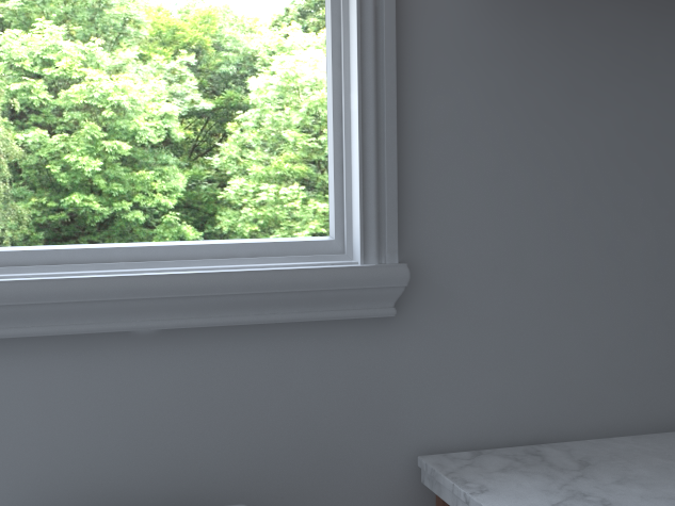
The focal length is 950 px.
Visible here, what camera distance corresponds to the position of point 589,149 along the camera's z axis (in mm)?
1840

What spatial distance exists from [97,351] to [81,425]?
132 millimetres

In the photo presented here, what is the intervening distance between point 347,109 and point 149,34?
12883 mm

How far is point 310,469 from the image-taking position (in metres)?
1.72

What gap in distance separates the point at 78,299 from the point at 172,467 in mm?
348

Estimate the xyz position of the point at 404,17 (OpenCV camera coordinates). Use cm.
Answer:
(12, -42, 172)

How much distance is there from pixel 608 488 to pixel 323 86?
1298 centimetres

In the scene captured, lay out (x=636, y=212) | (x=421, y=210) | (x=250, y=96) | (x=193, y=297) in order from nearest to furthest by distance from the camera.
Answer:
1. (x=193, y=297)
2. (x=421, y=210)
3. (x=636, y=212)
4. (x=250, y=96)

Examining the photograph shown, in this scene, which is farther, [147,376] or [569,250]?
[569,250]

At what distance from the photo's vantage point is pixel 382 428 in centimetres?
176

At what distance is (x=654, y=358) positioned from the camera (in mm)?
1908

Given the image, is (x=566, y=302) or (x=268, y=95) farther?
(x=268, y=95)

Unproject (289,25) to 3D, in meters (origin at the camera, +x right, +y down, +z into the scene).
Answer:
(-0.72, -3.39, 14.26)

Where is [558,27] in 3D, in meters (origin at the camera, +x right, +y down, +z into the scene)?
(0.41, -0.42, 1.81)

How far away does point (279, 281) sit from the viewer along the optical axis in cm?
164

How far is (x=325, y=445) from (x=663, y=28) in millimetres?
1033

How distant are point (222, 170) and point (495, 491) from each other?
12.7m

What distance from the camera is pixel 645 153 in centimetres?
187

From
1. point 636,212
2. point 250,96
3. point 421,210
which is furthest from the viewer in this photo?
point 250,96

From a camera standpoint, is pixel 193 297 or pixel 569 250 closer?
pixel 193 297

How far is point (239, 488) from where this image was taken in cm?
169

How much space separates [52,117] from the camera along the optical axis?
13567mm

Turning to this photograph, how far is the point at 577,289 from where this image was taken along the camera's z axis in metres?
1.85
